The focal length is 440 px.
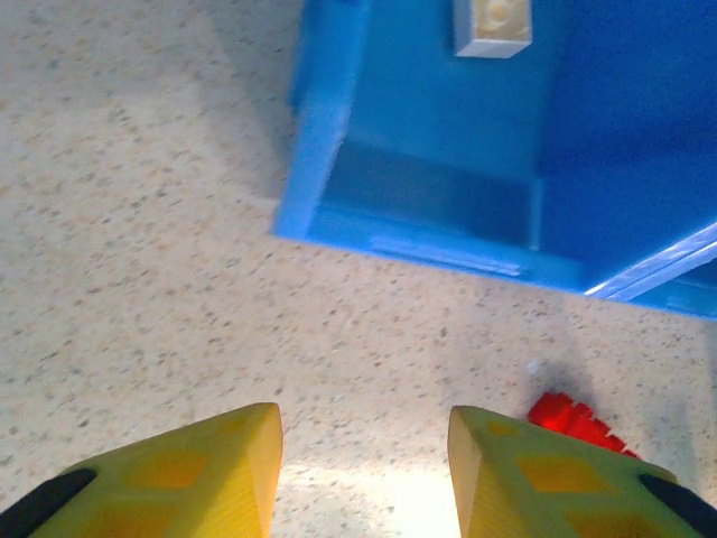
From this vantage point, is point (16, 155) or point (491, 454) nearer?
point (491, 454)

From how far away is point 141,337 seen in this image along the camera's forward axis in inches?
8.19

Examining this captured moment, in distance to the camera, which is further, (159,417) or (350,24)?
(159,417)

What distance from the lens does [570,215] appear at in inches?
8.62

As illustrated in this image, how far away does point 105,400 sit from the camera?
0.206 m

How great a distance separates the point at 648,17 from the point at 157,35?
221 millimetres

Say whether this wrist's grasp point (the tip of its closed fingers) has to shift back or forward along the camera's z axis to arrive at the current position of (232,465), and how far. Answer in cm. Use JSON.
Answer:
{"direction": "back", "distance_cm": 2.8}

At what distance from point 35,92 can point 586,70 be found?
0.263m

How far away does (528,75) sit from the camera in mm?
241

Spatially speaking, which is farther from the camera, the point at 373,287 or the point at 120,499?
the point at 373,287

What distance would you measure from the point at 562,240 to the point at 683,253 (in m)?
0.060

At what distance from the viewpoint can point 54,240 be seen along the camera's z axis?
0.196 m

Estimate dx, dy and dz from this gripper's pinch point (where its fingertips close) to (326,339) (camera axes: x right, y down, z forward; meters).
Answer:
(-0.018, 0.003, 0.137)

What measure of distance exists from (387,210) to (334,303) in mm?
56

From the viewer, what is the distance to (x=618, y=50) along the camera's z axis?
20.5 centimetres

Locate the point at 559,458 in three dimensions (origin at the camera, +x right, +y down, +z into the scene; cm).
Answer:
(3.2, 3.0, 6.8)

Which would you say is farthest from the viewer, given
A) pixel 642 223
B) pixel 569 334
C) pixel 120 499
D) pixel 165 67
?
pixel 569 334

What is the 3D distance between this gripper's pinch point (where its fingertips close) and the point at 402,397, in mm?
156

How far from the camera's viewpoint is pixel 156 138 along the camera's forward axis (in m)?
0.202

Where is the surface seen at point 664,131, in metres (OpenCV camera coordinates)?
(0.124, -0.055, 0.174)

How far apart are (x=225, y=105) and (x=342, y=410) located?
16.6 cm

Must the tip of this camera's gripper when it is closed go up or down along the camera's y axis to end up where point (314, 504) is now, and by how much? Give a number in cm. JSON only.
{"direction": "down", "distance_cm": 9.4}

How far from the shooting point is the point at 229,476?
0.203ft

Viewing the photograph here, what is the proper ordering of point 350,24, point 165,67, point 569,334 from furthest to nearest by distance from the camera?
point 569,334 → point 165,67 → point 350,24

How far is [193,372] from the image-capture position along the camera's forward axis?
0.705ft

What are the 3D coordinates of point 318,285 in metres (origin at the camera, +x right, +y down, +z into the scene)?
(-0.021, 0.009, 0.226)

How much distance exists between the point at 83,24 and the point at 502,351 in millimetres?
267
